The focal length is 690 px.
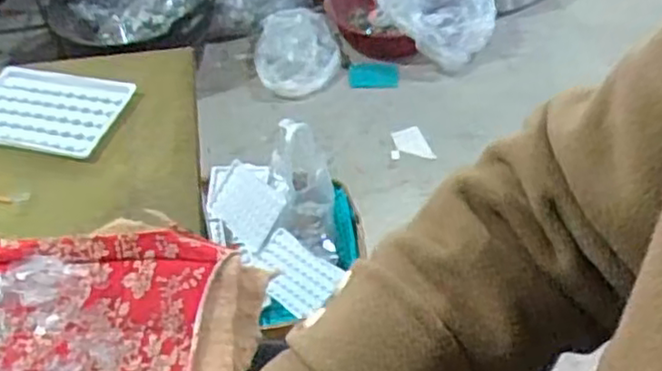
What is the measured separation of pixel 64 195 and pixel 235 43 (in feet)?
4.714

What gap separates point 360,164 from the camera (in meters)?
1.515

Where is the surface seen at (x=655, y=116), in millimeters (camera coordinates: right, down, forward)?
(119, -25, 254)

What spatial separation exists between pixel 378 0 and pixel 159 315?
150.6 centimetres

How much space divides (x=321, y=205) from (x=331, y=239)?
5.4 centimetres

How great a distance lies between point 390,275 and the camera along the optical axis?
30.5 cm

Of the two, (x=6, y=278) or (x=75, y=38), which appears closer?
(x=6, y=278)

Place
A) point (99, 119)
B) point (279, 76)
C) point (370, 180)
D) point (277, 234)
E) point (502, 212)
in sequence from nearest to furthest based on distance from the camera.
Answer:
point (502, 212)
point (99, 119)
point (277, 234)
point (370, 180)
point (279, 76)

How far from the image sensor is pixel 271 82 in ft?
5.611

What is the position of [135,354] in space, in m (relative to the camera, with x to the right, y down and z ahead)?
(-0.113, 0.097, 0.393)

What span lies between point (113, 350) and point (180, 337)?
0.126 ft

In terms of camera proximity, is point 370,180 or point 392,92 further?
point 392,92

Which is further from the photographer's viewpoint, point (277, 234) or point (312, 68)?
point (312, 68)

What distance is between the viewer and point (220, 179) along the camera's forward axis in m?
1.067

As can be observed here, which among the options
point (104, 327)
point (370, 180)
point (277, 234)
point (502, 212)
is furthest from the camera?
point (370, 180)

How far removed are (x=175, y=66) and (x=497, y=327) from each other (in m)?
0.424

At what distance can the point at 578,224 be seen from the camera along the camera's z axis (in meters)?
0.297

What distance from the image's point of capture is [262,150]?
1.686 m

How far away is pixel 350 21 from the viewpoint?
188.7 cm

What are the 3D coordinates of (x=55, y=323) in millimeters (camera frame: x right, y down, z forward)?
(-164, 82, 408)

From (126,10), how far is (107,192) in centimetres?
125.5

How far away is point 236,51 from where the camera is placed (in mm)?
1884

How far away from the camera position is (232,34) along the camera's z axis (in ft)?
6.159
